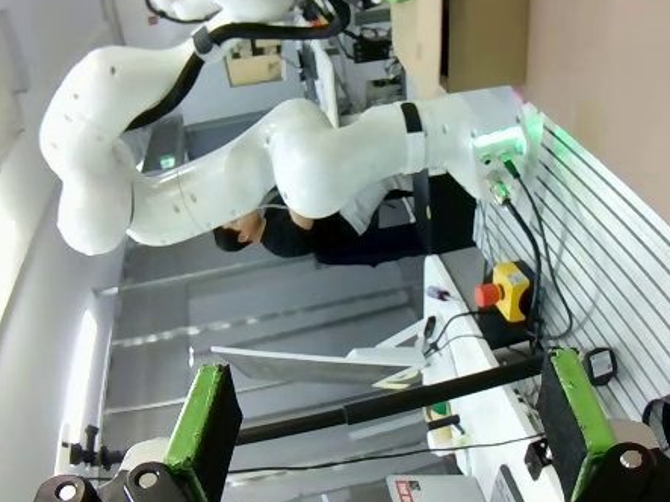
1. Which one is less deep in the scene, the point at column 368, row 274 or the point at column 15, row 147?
From the camera's viewpoint, the closer of the point at column 368, row 274 and the point at column 15, row 147 is the point at column 15, row 147.
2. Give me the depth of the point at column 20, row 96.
The depth of the point at column 20, row 96 is 2.94 meters.
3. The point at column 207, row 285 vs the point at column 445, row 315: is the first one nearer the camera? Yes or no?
no
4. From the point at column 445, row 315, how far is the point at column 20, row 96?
The Euclidean distance from the point at column 445, row 315 to the point at column 20, row 96 measures 3.06 meters.
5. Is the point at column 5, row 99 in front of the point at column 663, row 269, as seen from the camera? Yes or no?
no
